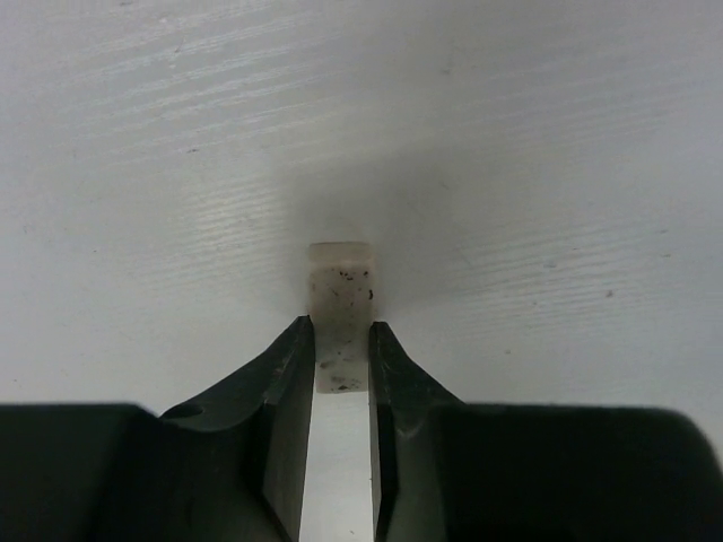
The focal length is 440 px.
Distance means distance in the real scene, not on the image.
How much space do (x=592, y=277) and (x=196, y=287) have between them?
0.431ft

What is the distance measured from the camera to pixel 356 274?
142 millimetres

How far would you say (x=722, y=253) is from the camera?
0.457ft

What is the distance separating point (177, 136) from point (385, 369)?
82mm

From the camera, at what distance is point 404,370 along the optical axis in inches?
3.80

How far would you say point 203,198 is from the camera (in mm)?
128

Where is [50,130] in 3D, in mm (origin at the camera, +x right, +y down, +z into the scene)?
(-82, -39, 116)

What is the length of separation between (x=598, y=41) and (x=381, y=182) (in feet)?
0.20

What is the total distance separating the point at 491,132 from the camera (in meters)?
0.12

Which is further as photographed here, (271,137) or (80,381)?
(80,381)

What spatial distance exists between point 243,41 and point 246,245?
57mm

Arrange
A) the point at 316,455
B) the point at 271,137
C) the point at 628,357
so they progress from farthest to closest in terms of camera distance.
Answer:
the point at 316,455 > the point at 628,357 > the point at 271,137

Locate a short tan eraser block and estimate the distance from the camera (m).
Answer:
(340, 297), 0.148 m

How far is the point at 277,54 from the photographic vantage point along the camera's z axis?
10.6 centimetres

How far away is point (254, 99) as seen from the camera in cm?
11.2

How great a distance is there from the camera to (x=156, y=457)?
37mm

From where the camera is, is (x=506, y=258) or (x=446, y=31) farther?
(x=506, y=258)

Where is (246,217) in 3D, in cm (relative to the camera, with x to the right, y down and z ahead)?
(-3.3, -1.8, 13.2)
